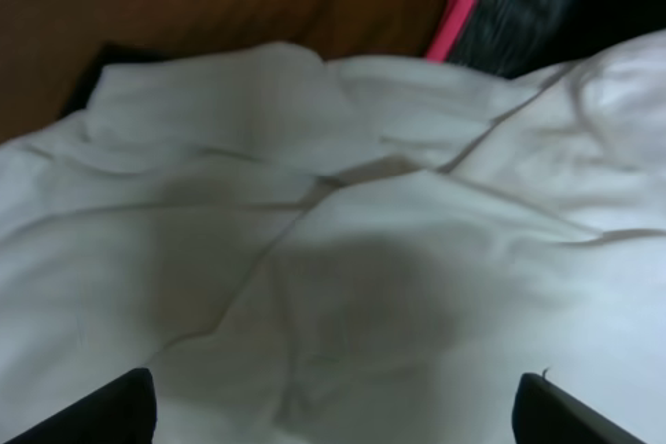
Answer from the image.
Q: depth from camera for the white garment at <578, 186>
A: 14.9 cm
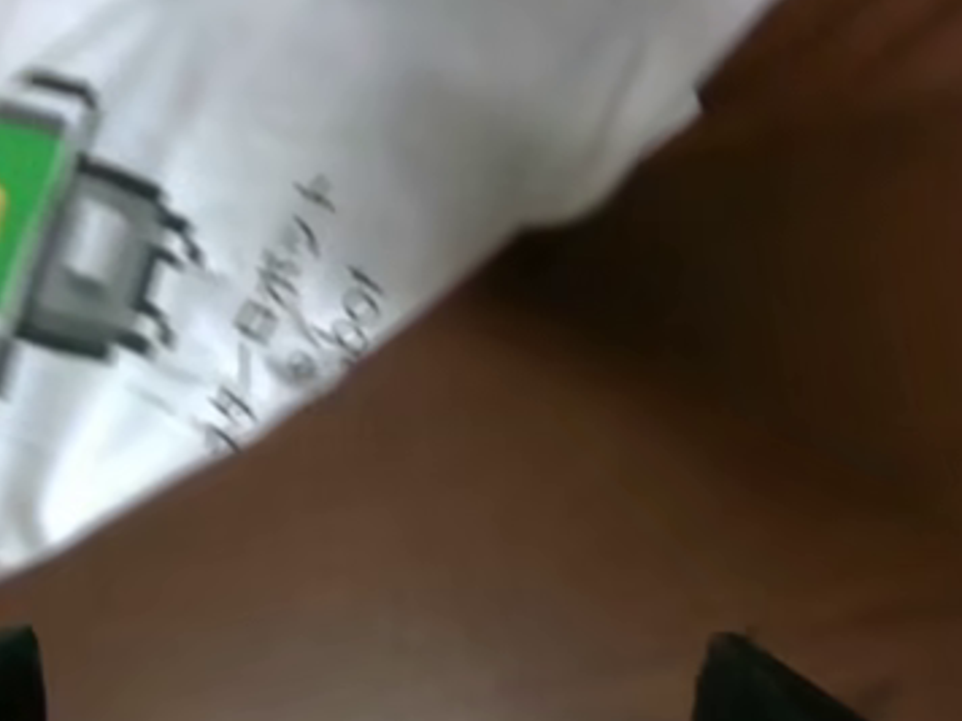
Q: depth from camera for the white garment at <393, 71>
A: 31.9 cm
